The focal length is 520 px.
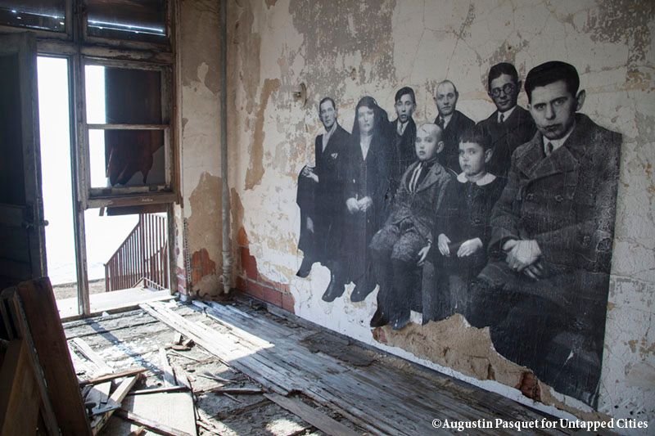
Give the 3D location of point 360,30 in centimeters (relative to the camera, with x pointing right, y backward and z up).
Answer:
(26, -403, 146)

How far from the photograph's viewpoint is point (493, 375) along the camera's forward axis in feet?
10.9

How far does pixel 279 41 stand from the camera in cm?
484

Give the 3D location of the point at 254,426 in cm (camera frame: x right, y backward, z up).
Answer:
(-43, -306, -124)

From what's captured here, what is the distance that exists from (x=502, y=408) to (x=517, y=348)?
0.38 metres

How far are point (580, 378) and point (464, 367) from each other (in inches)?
30.8

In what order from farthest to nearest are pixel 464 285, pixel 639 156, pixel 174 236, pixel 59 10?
pixel 174 236 > pixel 59 10 > pixel 464 285 > pixel 639 156

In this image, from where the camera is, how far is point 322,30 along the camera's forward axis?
437 centimetres

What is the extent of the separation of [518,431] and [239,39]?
4405 mm

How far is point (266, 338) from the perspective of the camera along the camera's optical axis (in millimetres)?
4438

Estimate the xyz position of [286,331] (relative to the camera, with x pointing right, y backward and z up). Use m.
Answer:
(-0.36, -4.58, -1.01)

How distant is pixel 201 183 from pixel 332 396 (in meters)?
2.96

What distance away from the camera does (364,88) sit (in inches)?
159

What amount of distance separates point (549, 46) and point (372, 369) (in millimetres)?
2448

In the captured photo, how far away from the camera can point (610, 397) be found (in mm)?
2805

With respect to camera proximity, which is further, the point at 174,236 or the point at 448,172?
the point at 174,236

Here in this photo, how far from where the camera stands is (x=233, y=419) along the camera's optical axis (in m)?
3.15

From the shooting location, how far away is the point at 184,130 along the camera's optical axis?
534 cm

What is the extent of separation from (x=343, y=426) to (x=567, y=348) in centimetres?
136

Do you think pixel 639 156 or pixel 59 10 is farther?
pixel 59 10

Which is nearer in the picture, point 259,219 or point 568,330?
point 568,330

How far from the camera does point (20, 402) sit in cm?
196

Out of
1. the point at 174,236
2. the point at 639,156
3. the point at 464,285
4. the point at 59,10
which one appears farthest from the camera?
the point at 174,236
